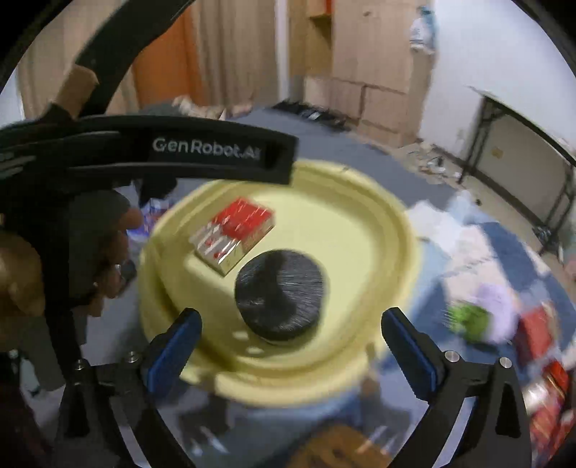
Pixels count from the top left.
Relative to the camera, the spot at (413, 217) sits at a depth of 0.342 m.
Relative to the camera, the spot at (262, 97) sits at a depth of 1.806 m.
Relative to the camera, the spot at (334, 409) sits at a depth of 0.166 m.
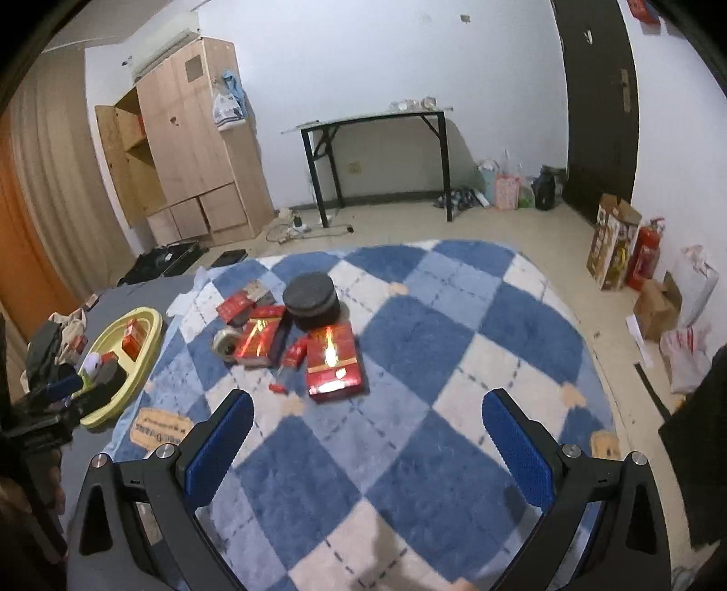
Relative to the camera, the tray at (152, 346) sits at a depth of 0.465 m.
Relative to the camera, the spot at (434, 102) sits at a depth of 1.327 m.
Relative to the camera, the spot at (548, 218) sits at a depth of 1.676 m.
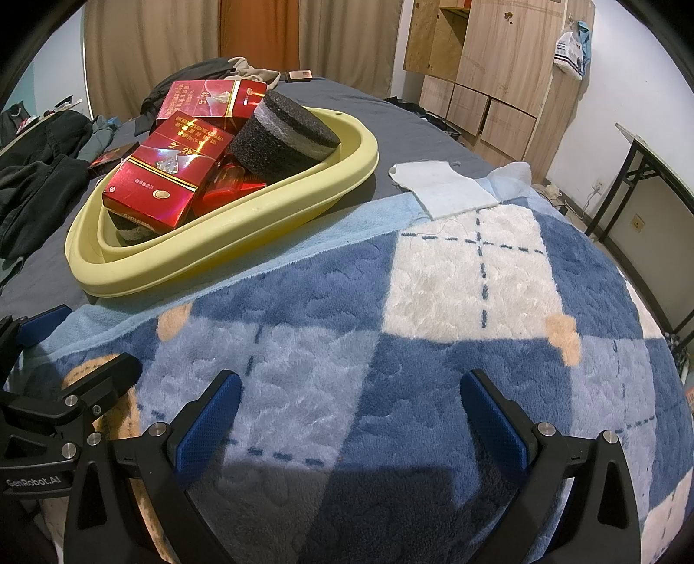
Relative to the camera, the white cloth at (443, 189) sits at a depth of 0.272 m.
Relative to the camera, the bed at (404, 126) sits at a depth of 0.402 m.
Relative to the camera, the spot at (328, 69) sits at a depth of 1.433 m.
